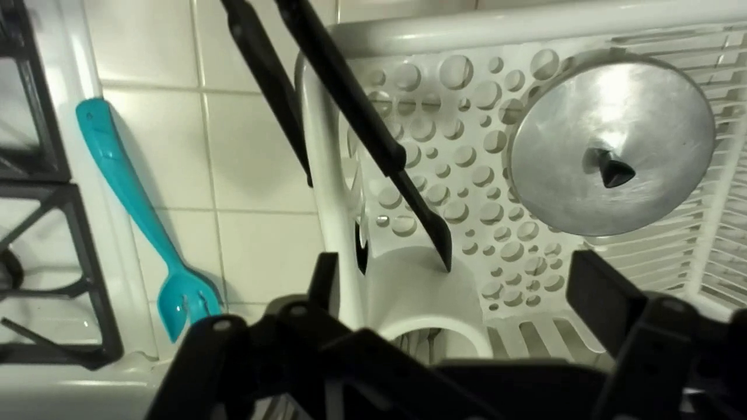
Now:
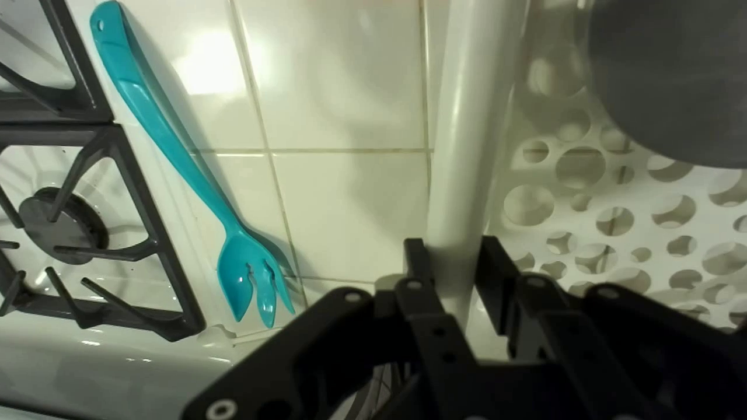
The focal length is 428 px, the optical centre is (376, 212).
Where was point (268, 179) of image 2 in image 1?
[211, 230]
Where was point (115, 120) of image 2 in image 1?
[72, 180]
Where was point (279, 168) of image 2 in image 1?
[222, 222]
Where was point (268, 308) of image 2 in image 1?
hidden
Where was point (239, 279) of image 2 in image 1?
[177, 308]
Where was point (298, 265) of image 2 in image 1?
[227, 294]
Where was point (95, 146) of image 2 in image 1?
[52, 201]
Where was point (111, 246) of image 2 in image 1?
[24, 286]
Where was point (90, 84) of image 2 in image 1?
[57, 153]
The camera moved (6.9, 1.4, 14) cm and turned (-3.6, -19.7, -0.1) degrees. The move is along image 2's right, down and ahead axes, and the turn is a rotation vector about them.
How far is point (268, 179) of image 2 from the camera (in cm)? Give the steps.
Match in image 1: (211, 230)
Lens distortion: small
Without the rotation = (211, 230) rotated by (3.6, 19.7, 0.1) degrees = (366, 202)
Shift in x = 366 - 268 = 98 px
Pixels from centre = 366 - 376 = -10 px
Depth = (focal length * move right - pixels from centre * move ahead) / shift = (428 * 6.9 - (-10) * 14) / 98 = (2953.2 - (-140)) / 98 = 3093.2 / 98 = 31.6 cm
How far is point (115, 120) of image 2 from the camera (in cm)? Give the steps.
Match in image 1: (72, 180)
Lens distortion: small
Without the rotation = (72, 180) rotated by (3.6, 19.7, 0.1) degrees = (255, 159)
Shift in x = 255 - 115 = 140 px
Pixels from centre = 255 - 376 = -121 px
Depth = (focal length * move right - pixels from centre * move ahead) / shift = (428 * 6.9 - (-121) * 14) / 140 = (2953.2 - (-1694)) / 140 = 4647.2 / 140 = 33.2 cm
